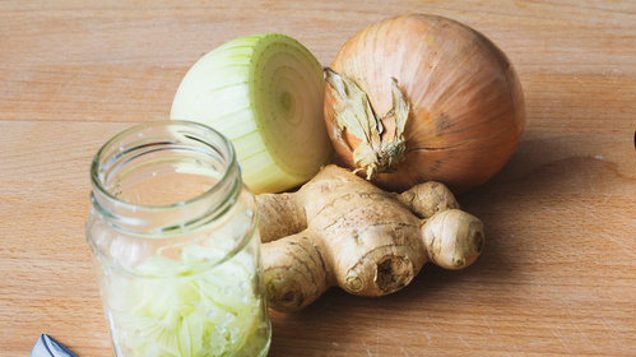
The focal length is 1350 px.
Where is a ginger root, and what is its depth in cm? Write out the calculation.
Location: (358, 237)
Edges: (264, 247), (481, 225)
Apparent size = sqrt((481 - 264)^2 + (247 - 225)^2) = 218 px
Actual size ≈ 9.5 cm
Depth = focal length * actual size / apparent size = 1350 * 9.5 / 218 = 58.8 cm
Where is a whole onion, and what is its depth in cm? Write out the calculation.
Location: (422, 103)
Edges: (325, 88), (524, 121)
Apparent size = sqrt((524 - 325)^2 + (121 - 88)^2) = 202 px
Actual size ≈ 9.1 cm
Depth = focal length * actual size / apparent size = 1350 * 9.1 / 202 = 60.8 cm
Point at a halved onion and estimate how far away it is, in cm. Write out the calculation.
Location: (261, 107)
Edges: (216, 49), (314, 174)
Apparent size = sqrt((314 - 216)^2 + (174 - 49)^2) = 159 px
Actual size ≈ 7.3 cm
Depth = focal length * actual size / apparent size = 1350 * 7.3 / 159 = 62.0 cm
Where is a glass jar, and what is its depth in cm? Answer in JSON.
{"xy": [179, 262], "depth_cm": 53.1}
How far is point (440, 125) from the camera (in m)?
0.608
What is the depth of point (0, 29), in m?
0.778
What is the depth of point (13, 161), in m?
0.670
